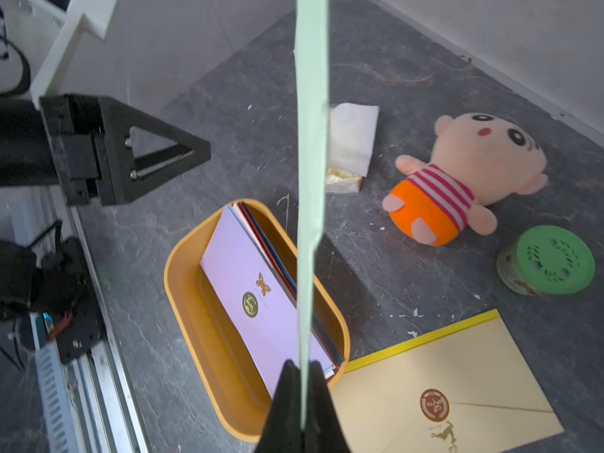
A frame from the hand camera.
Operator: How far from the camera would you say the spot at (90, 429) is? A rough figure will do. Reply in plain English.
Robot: It's about 36 centimeters away.
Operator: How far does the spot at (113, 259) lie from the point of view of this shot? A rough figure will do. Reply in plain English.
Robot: Roughly 44 centimeters.
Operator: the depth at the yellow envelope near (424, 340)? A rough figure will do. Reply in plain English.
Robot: 31 centimeters from the camera.
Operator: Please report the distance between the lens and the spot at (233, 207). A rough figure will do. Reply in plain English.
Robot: The camera is 33 centimeters from the spot at (233, 207).
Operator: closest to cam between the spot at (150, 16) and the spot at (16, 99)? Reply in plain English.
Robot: Looks like the spot at (16, 99).
